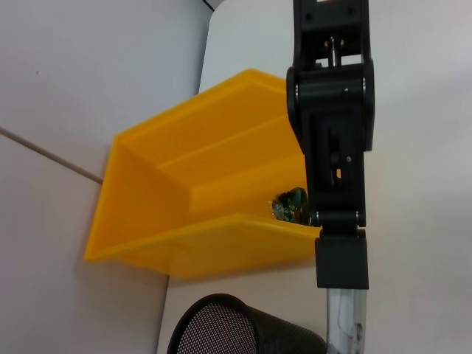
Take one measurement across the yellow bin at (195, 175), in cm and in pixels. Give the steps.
True size ≈ 17.0 cm
Edges: (174, 107), (208, 274)
Size in the image = √((208 − 174)² + (274 − 107)²) = 170 px
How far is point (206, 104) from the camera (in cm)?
40.5
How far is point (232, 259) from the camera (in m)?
0.407
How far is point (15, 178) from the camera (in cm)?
39.8
